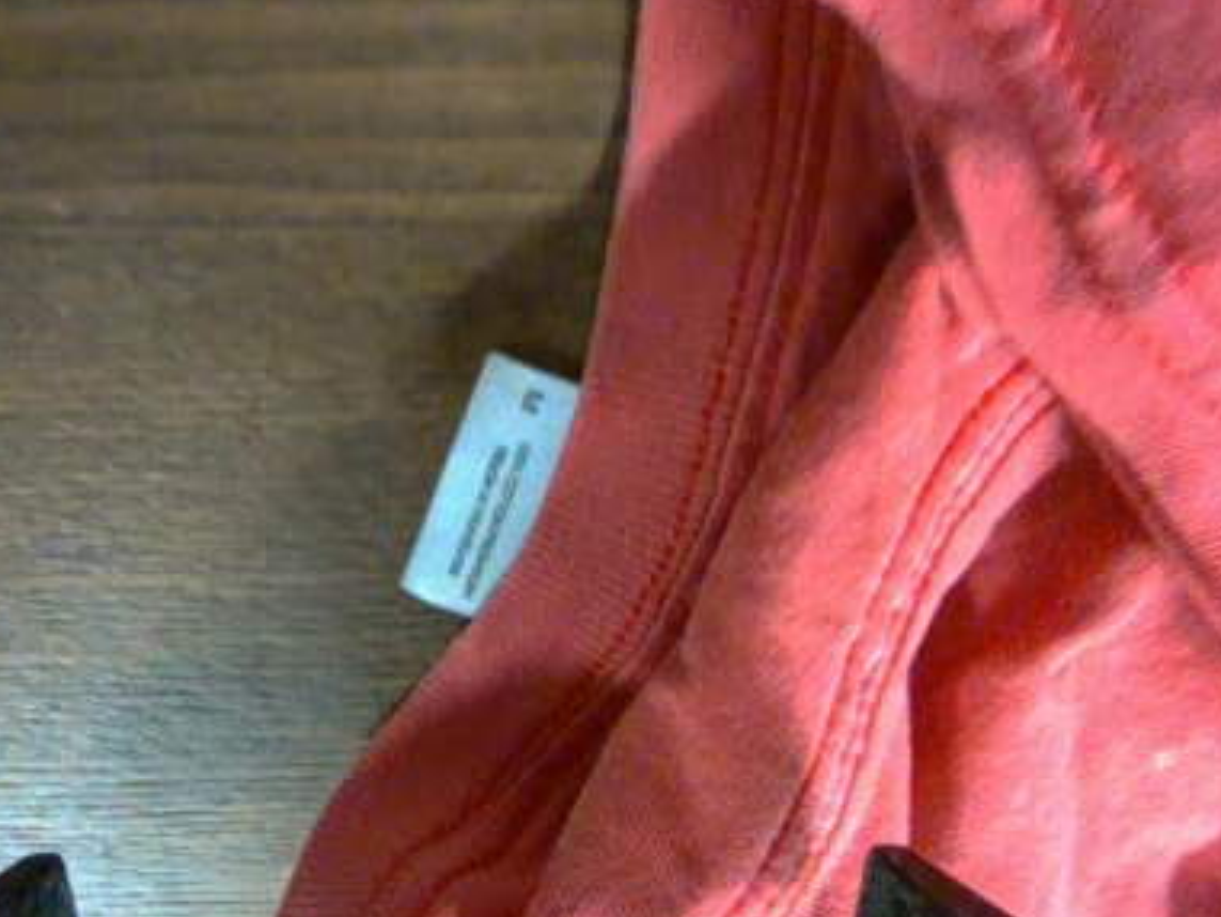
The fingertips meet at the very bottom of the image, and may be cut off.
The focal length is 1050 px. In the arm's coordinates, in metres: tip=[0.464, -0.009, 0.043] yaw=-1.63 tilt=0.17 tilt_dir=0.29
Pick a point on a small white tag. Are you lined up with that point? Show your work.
Small white tag: at (482, 508)
Going straight down, the gripper lands at: (487, 733)
Offset right in the picture ≈ -0.001 m
Offset up in the picture ≈ 0.025 m
Picture right, in the arm's axes = (cos(yaw), sin(yaw)) = (cos(-1.63), sin(-1.63)) = (-0.059, -0.998)
Picture up, in the arm's axes = (-sin(yaw), cos(yaw)) = (0.998, -0.059)
Move = offset right · picture right + offset up · picture up = -0.001 · (-0.059, -0.998) + 0.025 · (0.998, -0.059) = (0.025, 0.000) m
Goal = tip + move = (0.464, -0.009) + (0.025, 0.000) = (0.489, -0.009) m
Length of the move = √(0.025² + 0.000²) = 0.025 m
Lined up (within 0.02 m)? 0.025 ≥ 0.02, so no
